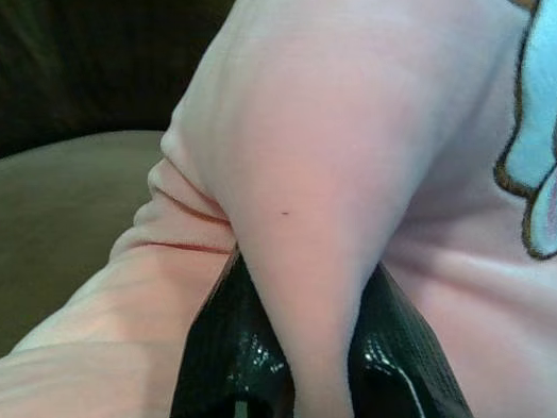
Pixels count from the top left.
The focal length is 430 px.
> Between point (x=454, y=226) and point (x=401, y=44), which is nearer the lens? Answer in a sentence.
Point (x=401, y=44) is closer to the camera.
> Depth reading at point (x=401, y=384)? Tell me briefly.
0.059 m, roughly.
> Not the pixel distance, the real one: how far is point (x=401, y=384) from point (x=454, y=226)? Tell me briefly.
Best guess: 0.054 m.
